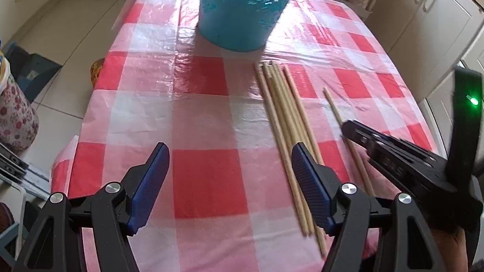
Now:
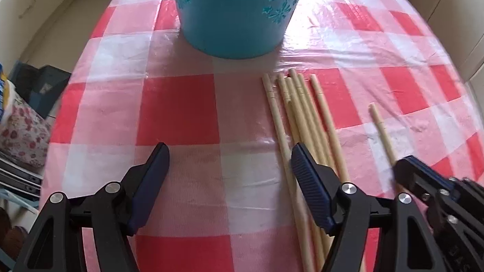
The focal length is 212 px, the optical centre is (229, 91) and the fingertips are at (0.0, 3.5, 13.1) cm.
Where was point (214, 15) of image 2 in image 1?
[230, 19]
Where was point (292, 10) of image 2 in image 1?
[274, 24]
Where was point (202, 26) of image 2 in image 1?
[219, 26]
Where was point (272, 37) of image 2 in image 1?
[261, 40]
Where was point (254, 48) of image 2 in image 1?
[250, 45]
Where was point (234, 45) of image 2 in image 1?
[237, 41]
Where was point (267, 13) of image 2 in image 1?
[261, 23]
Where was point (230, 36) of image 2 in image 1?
[236, 34]
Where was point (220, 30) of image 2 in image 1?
[231, 30]
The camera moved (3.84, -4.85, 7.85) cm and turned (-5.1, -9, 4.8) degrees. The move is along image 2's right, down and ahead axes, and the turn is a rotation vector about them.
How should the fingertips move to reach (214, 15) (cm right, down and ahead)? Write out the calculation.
In image 1: (230, 19)
Lens distortion: small
With the camera's turn undone = (230, 19) rotated by (5.1, 9, -4.8) degrees = (257, -5)
Disparity in x = 257 - 214 = 43 px
Pixels from centre = 257 - 229 = 28 px
Depth = (focal length × move right - pixels from centre × move ahead) / disparity = (212 × 3.84 - 28 × 7.85) / 43 = (814.08 - 219.8) / 43 = 594.28 / 43 = 13.8 cm
Right of the camera ≈ -1.0 cm
Down from the camera ≈ -5.2 cm
From the fingertips = (right, down, depth) - fingertips = (-1.0, -5.2, 13.8) - (0.0, 3.5, 13.1) = (-1.0, -8.7, 0.7) cm
Is that point where the fingertips would close? no
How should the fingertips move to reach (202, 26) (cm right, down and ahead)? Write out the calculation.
In image 1: (219, 26)
Lens distortion: small
With the camera's turn undone = (219, 26) rotated by (5.1, 9, -4.8) degrees = (246, 4)
Disparity in x = 246 - 202 = 44 px
Pixels from centre = 246 - 229 = 17 px
Depth = (focal length × move right - pixels from centre × move ahead) / disparity = (212 × 3.84 - 17 × 7.85) / 44 = (814.08 - 133.45) / 44 = 680.63 / 44 = 15.5 cm
Right of the camera = (x - centre x) × depth / focal length = (202 - 229) × 15.5 / 212 = -2.0 cm
Down from the camera = (y - centre y) × depth / focal length = (26 - 91) × 15.5 / 212 = -4.8 cm
From the fingertips = (right, down, depth) - fingertips = (-2.0, -4.8, 15.5) - (0.0, 3.5, 13.1) = (-2.0, -8.3, 2.4) cm
Is that point where the fingertips would close? no
